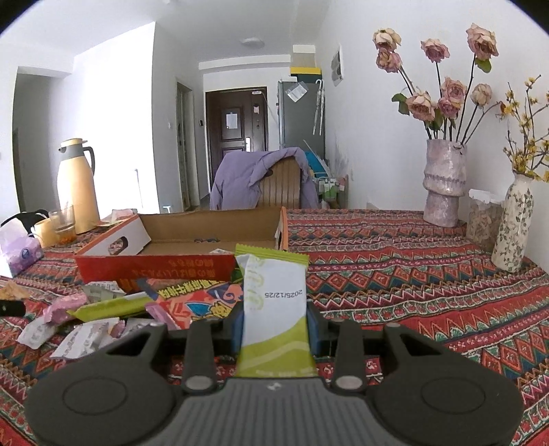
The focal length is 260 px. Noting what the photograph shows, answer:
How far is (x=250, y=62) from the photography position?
3640mm

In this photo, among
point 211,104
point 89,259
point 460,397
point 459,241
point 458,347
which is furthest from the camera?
point 211,104

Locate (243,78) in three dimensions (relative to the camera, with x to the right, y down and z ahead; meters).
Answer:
(-0.601, -3.181, 3.984)

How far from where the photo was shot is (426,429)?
0.035 metres

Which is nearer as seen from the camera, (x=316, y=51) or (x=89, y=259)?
(x=89, y=259)

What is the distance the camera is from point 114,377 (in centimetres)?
5.0

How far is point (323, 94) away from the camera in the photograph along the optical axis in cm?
265.9

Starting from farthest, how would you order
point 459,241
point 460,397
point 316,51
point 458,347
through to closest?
1. point 316,51
2. point 459,241
3. point 458,347
4. point 460,397

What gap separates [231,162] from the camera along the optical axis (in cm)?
127.8

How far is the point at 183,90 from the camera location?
3.277 metres

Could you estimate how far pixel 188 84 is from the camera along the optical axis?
333.0 cm

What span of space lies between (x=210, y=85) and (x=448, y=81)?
4805 mm

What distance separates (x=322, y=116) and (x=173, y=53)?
7.454 ft

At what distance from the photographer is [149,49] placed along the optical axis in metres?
2.003

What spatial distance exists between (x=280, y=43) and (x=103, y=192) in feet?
11.079

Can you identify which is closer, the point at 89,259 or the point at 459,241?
the point at 89,259

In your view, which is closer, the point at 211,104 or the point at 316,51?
the point at 316,51

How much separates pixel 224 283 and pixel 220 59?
4868 mm

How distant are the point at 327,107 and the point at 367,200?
1640 millimetres

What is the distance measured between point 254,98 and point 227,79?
25.77 inches

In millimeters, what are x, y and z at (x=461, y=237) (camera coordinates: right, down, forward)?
(463, -27, 512)

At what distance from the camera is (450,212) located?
22.83 inches
